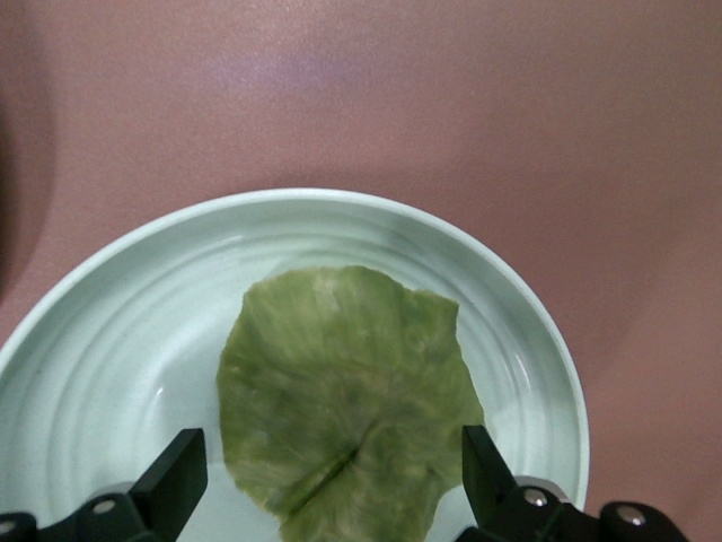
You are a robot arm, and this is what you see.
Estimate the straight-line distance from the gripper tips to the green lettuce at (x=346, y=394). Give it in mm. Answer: 30
